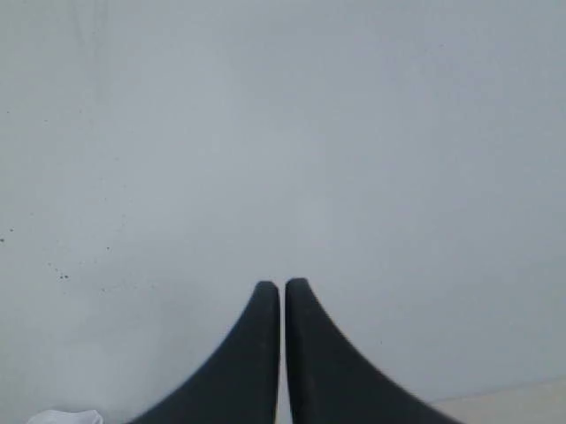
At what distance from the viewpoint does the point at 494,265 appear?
0.61m

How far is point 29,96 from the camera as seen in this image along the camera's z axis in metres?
0.72

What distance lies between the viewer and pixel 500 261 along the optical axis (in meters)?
0.61

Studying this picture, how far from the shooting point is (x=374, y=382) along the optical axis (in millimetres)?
71

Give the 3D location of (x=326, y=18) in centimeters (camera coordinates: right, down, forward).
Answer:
(6.5, -25.2, 62.9)

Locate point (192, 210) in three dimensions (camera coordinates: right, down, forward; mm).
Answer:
(-141, 27, 688)

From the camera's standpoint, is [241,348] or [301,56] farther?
[301,56]

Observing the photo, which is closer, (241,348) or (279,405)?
(241,348)

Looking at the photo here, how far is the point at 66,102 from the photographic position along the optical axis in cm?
71.2

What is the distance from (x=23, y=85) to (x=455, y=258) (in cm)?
73.0

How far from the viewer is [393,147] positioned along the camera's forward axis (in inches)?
24.67

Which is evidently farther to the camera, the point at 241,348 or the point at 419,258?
the point at 419,258

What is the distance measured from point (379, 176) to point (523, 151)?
0.631ft

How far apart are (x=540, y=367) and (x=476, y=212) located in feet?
0.77

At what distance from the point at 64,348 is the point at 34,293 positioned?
10.6 centimetres

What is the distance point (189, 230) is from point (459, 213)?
0.40 m

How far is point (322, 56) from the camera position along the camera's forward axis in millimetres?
634

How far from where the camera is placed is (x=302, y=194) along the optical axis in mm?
655

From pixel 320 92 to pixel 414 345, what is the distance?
0.40 meters

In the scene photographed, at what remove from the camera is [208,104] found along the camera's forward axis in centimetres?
67.1

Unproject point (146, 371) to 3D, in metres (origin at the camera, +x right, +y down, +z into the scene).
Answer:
(-0.223, 0.293, 0.724)
